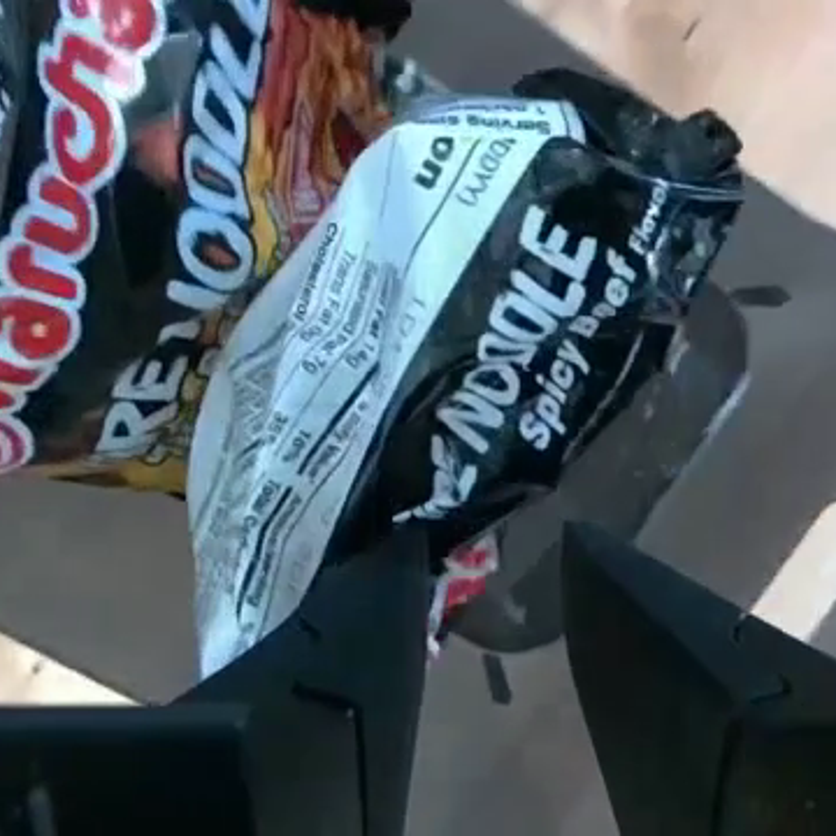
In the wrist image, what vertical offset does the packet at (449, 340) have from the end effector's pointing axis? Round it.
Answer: up by 3 cm
